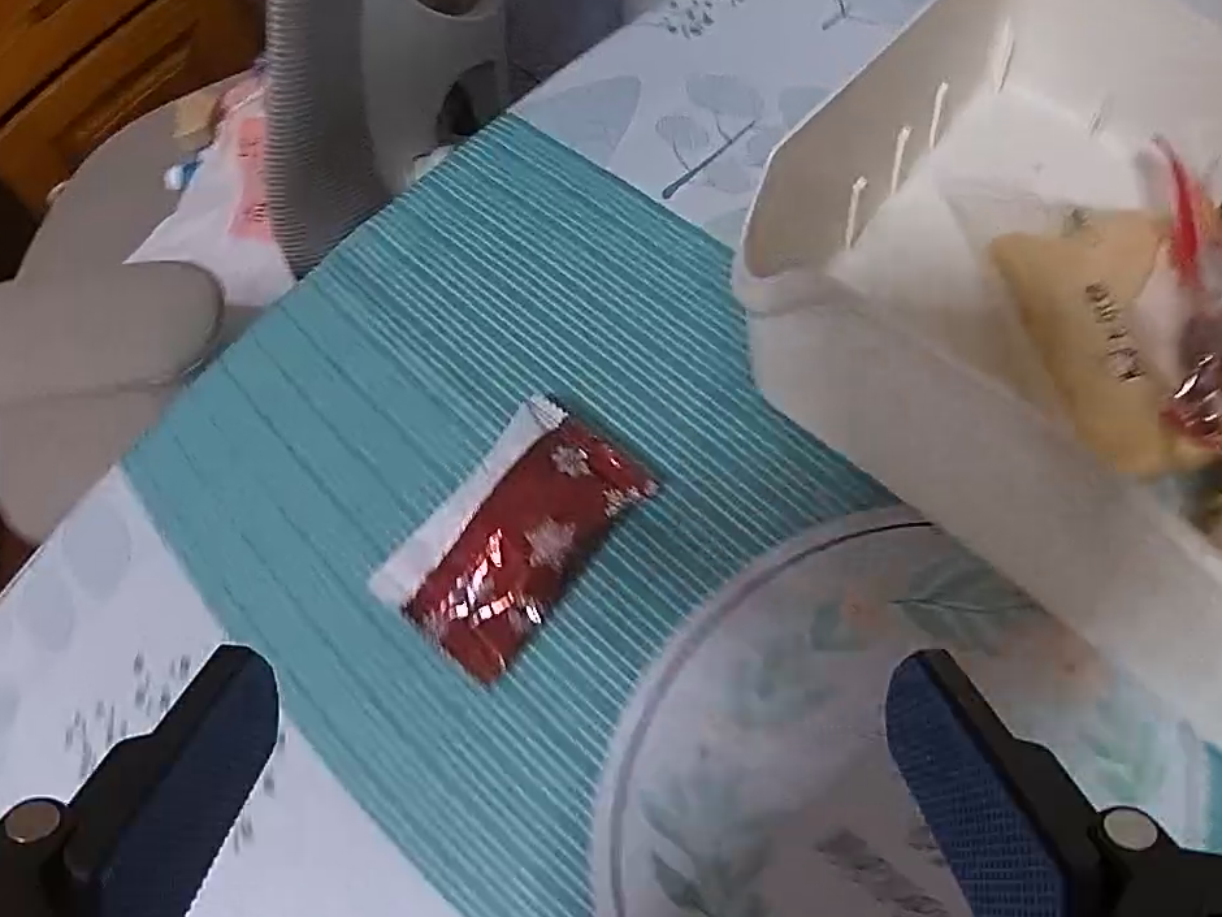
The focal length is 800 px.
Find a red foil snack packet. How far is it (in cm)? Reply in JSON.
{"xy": [518, 553], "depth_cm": 24.3}
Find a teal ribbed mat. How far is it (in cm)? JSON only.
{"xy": [369, 338], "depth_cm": 30.3}
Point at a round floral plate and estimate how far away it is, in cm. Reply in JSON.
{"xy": [837, 856], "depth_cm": 20.3}
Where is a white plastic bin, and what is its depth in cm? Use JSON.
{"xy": [904, 388], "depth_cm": 19.5}
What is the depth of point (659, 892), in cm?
20.6
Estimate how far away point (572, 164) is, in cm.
33.1
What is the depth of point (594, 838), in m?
0.215
